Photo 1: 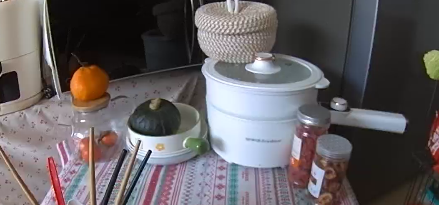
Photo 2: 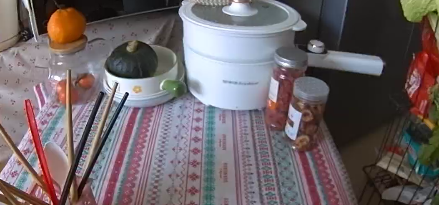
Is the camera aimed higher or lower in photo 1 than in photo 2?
higher

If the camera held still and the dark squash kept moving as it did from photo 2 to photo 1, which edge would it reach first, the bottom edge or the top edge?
the bottom edge

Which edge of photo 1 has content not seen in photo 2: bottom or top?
top

